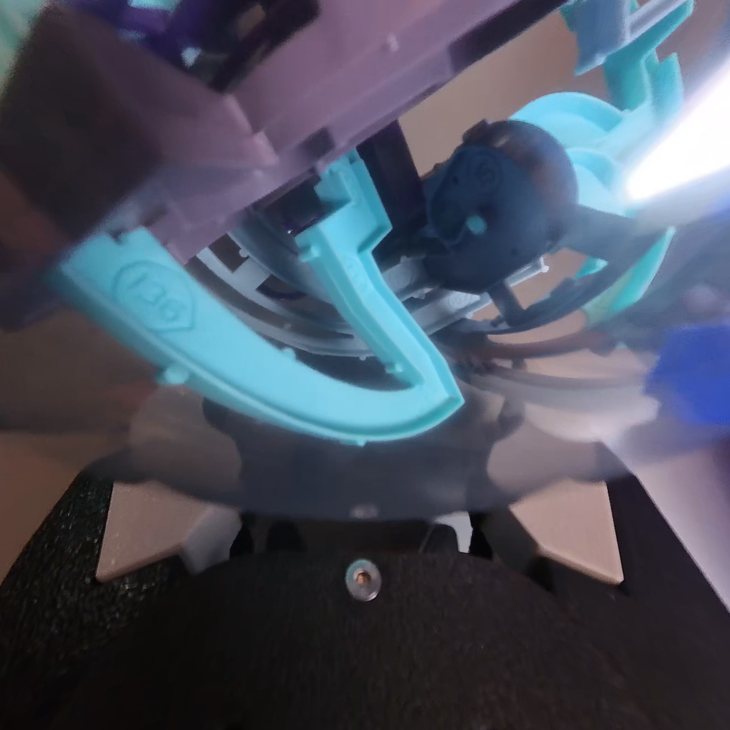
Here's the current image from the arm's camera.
As the crow flies, the surface at x=691, y=407 to the surface at x=36, y=348 is 123 millimeters.
From the look of it, the surface at x=691, y=407 is 55 millimeters from the camera.
The surface at x=432, y=665 lies at roughly 41 millimeters from the camera.
Between the surface at x=416, y=115 and the surface at x=383, y=286, the lens is nearest to the surface at x=383, y=286.
Seen from the camera, the surface at x=612, y=430 lies at a depth of 62 millimeters.
